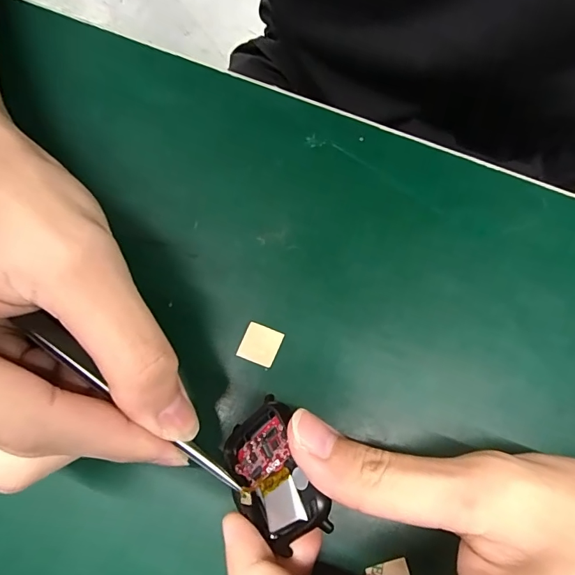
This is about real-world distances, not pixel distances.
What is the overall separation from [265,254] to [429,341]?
8.1cm

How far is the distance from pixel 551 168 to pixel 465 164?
230 millimetres

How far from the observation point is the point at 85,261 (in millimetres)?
127

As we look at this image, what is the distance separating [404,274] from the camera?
0.592ft

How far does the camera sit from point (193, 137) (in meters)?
0.210

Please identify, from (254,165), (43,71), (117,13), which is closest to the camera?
(254,165)

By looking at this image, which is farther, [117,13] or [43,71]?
[117,13]

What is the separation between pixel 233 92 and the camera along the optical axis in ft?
0.712

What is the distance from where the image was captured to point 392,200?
0.192 m

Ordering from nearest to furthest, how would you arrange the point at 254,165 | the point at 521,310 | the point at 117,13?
the point at 521,310, the point at 254,165, the point at 117,13

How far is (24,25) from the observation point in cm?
23.7

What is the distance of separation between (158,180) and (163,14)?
1.218m

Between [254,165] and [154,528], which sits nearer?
[154,528]

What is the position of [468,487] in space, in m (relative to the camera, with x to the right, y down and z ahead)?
(0.052, 0.057, 0.108)

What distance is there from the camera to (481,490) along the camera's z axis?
4.17 inches

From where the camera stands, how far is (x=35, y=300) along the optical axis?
0.418ft

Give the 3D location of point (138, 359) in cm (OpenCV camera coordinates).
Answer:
(-4.4, 2.2, 12.9)

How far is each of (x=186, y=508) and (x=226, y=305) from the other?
0.268ft

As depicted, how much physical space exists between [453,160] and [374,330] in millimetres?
93

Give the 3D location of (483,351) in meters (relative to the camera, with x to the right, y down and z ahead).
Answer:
(0.084, 0.027, 0.166)

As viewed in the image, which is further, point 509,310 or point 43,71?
point 43,71

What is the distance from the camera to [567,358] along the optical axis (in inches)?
6.43
